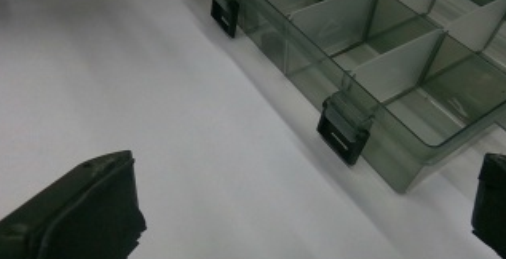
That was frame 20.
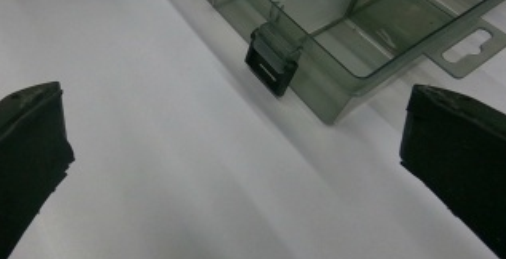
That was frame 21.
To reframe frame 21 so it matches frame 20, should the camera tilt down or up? Up
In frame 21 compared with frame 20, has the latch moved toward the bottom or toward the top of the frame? Toward the top
